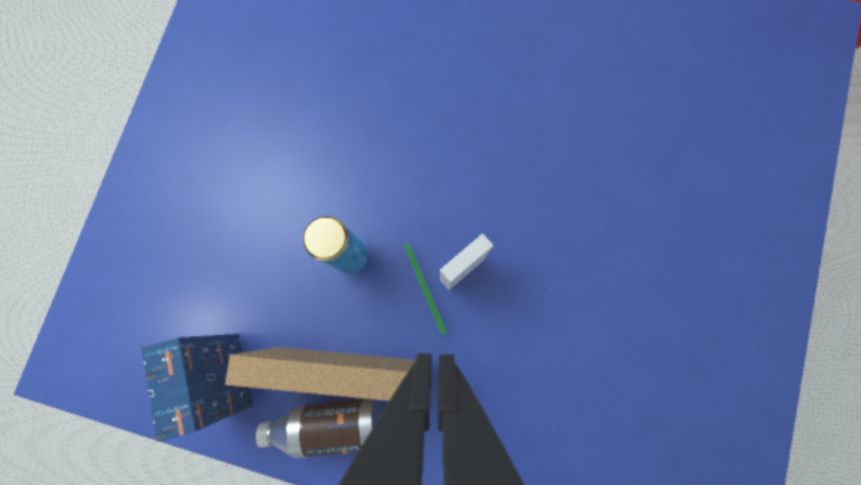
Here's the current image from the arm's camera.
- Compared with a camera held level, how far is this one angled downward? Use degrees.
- 79 deg.
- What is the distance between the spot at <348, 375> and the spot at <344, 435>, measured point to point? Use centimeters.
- 11.1cm.
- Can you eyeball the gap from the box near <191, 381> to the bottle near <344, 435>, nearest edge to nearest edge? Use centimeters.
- 3.0cm.
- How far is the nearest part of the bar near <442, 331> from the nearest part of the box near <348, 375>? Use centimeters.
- 4.1cm.
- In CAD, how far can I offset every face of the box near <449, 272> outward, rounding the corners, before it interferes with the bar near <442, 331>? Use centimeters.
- 2.1cm.
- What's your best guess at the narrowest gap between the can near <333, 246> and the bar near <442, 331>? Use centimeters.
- 5.4cm.
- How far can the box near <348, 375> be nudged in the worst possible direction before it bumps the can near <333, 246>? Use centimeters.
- 11.3cm.
